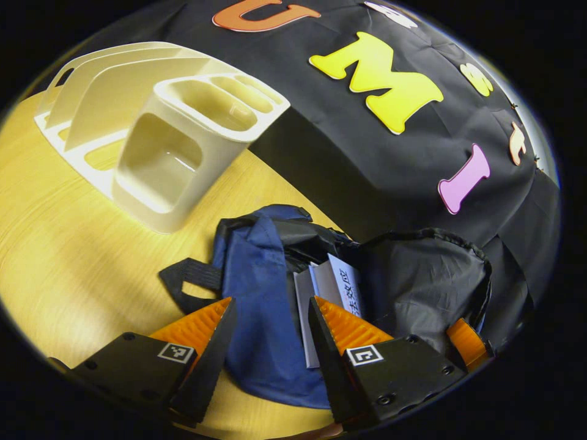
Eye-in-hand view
Distance from camera to the spot at pixel column 238, row 228 minus distance to the spot at pixel column 278, row 324: what is it in cm? Digits only.

4.6

How far does the blue schoolbag at column 262, row 330 lie from the point of view of this shot in cm? Digits only.

15.1

Tell me how far into the scene the spot at pixel column 195, row 121 sits, measured from the camera. Give it in cm. Digits only.

10.3

Tell me how far it is between the spot at pixel column 255, row 348 and the blue schoolbag at column 262, row 330. Give it in cm. Digits only.

2.3

depth from camera for the spot at pixel column 255, row 348
Give it in cm. Digits only.

13.2

I need to know which of the spot at pixel column 228, row 147 and the spot at pixel column 370, row 107 is farther from the camera.

spot at pixel column 370, row 107

Where along the depth axis is the spot at pixel column 419, row 144, counting from the camera in cm? Digits only.

44.7

